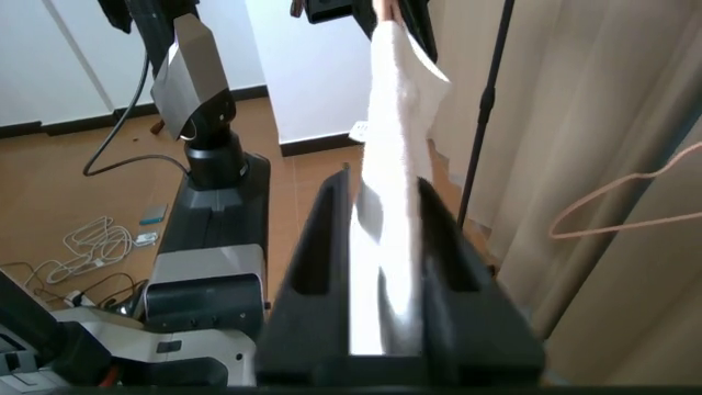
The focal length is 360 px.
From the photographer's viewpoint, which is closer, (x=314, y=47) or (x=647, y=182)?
(x=647, y=182)

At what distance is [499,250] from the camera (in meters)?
1.361

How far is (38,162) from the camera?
2.265 m

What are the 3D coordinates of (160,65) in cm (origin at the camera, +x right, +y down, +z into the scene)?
(-22.3, -15.8, 41.5)

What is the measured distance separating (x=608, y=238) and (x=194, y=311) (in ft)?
2.926

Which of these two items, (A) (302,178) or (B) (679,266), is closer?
(B) (679,266)

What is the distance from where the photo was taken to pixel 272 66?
1.734 meters

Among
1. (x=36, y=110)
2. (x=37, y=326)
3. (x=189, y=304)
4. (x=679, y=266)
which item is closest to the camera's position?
(x=37, y=326)

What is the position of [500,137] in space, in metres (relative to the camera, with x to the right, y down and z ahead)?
(0.484, -0.191, 1.117)

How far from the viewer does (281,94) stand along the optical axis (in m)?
1.842

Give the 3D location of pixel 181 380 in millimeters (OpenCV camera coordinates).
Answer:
(-184, 201, 384)

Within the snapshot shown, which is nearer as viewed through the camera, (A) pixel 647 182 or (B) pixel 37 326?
(B) pixel 37 326

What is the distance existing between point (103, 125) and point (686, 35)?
303.9cm

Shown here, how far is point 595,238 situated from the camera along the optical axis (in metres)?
0.853

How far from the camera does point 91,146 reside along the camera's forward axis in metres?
2.338

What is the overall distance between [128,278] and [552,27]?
5.765 ft

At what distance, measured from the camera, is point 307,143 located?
202.7cm

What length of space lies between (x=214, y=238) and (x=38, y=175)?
240.9cm

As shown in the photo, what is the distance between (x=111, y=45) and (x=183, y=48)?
7.820 feet

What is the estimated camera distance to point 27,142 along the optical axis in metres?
2.469

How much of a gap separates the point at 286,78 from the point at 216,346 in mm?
1595

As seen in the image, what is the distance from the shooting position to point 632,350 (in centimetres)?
86.9

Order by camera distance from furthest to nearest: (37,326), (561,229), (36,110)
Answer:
(36,110) > (561,229) > (37,326)
